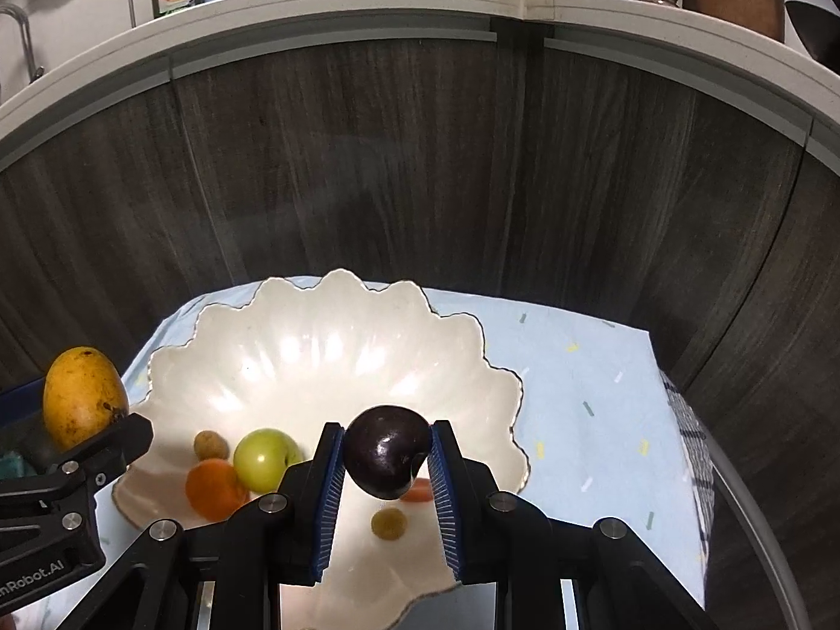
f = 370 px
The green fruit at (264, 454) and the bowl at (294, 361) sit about 11 centimetres from each other.
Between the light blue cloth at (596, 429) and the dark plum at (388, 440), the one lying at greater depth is the light blue cloth.
